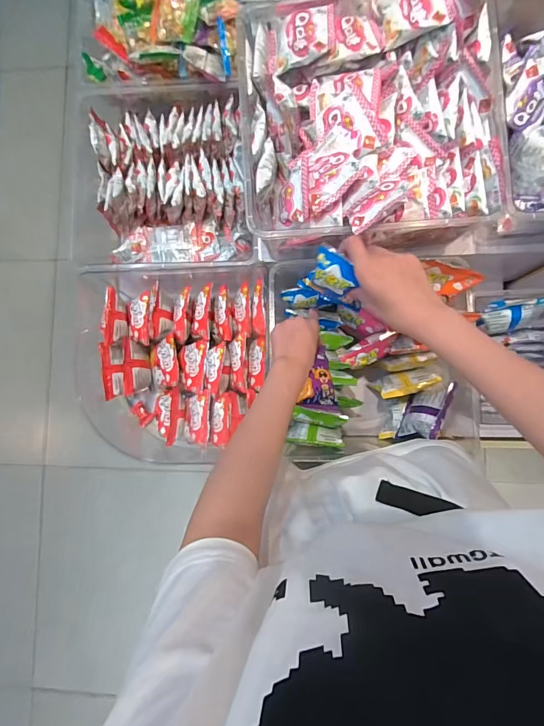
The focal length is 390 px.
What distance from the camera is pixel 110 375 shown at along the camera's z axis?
667mm

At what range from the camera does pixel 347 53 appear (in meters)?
0.47

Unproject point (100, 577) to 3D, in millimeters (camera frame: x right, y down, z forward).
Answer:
(-754, 939, 1714)

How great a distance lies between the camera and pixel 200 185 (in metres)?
0.64

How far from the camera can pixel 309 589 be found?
0.26 m

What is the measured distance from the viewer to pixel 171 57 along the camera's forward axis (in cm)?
63.1

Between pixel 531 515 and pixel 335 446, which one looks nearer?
pixel 531 515

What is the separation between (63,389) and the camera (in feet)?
5.41

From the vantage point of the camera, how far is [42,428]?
5.287ft

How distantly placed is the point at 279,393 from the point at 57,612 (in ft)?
5.87

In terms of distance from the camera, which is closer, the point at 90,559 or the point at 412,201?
the point at 412,201

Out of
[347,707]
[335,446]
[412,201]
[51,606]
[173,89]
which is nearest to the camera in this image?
[347,707]

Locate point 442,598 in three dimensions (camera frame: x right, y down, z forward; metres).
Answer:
(0.094, 0.130, 0.215)

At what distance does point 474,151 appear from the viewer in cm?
45.3

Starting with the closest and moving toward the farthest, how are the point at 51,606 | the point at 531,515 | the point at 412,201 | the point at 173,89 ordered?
1. the point at 531,515
2. the point at 412,201
3. the point at 173,89
4. the point at 51,606

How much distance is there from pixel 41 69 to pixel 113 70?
52.05 inches

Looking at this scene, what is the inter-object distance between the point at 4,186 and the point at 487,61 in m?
1.87

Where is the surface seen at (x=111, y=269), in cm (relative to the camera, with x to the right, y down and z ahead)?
(-26.5, -15.4, 64.4)

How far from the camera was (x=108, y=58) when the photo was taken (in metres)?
0.67

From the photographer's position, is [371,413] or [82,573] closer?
[371,413]

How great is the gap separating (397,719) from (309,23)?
63.6cm

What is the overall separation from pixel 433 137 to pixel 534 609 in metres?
0.48

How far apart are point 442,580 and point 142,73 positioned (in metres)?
0.83
